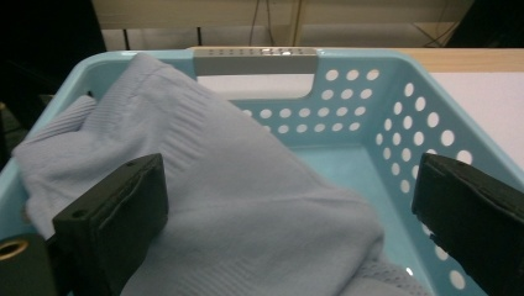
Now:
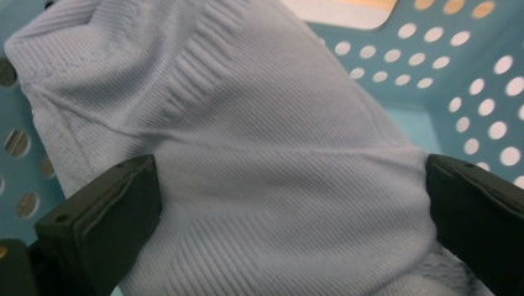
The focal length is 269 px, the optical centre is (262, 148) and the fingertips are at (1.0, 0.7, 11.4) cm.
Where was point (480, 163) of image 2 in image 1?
[403, 180]
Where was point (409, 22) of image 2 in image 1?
[327, 89]
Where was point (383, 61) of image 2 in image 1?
[318, 116]
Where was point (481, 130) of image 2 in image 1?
[397, 156]
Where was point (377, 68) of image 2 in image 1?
[315, 122]
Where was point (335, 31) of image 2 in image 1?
[275, 102]
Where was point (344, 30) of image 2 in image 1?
[281, 101]
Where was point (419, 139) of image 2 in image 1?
[361, 169]
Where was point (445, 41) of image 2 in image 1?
[356, 97]
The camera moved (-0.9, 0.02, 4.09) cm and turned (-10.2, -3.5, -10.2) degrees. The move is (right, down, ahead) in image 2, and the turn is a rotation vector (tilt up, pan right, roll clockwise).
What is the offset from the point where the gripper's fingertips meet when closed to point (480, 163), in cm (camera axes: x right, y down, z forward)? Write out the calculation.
In image 1: (403, 180)
Lens distortion: small
Corrected for the turn = (403, 180) rotated by (10.2, 3.5, 10.2) degrees = (419, 159)
Shift in x = 419 - 480 = -61 px
Pixels from centre = 419 - 262 = 157 px
Depth = (focal length · move right - pixels from centre · move ahead) / shift = (269 · (-0.9) - 157 · 4.09) / (-61) = (-242.1 - 642.13) / (-61) = -884.23 / (-61) = 14.5 cm
Right of the camera = (x - centre x) · depth / focal length = (480 - 262) · 14.5 / 269 = 11.8 cm
Down from the camera = (y - centre y) · depth / focal length = (163 - 148) · 14.5 / 269 = 0.8 cm
Offset = (right, down, depth) - fingertips = (11.8, 0.8, 14.5) - (1.0, 0.7, 11.4) = (10.8, 0.1, 3.1) cm
Between the fingers? no
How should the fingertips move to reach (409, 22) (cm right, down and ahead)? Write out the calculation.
In image 1: (327, 89)
Lens distortion: small
Corrected for the turn = (327, 89) rotated by (10.2, 3.5, 10.2) degrees = (363, 50)
Shift in x = 363 - 409 = -46 px
Pixels from centre = 363 - 262 = 101 px
Depth = (focal length · move right - pixels from centre · move ahead) / shift = (269 · (-0.9) - 101 · 4.09) / (-46) = (-242.1 - 413.09) / (-46) = -655.19 / (-46) = 14.2 cm
Right of the camera = (x - centre x) · depth / focal length = (409 - 262) · 14.2 / 269 = 7.8 cm
Down from the camera = (y - centre y) · depth / focal length = (22 - 148) · 14.2 / 269 = -6.7 cm
Offset = (right, down, depth) - fingertips = (7.8, -6.7, 14.2) - (1.0, 0.7, 11.4) = (6.8, -7.4, 2.8) cm
Between the fingers? no
